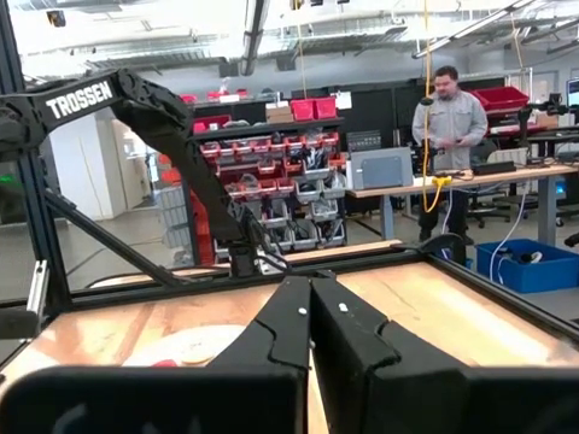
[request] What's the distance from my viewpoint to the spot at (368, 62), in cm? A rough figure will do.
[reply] 473 cm
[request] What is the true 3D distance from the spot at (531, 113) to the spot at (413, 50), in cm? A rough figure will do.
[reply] 210 cm
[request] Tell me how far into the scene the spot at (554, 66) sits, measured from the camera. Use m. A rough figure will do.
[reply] 4.73 m
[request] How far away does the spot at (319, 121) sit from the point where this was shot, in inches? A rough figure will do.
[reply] 87 in
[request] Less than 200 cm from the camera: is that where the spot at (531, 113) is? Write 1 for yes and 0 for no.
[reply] 0
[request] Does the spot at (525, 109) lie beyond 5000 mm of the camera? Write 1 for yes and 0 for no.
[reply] 0
